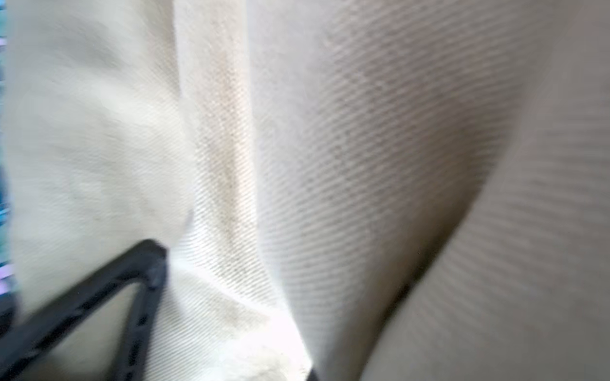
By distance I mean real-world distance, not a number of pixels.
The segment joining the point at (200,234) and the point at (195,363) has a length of 6 centimeters.
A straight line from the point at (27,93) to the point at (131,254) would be 7 centimeters long.
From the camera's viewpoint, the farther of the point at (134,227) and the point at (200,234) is the point at (134,227).
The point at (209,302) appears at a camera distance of 15 centimeters.
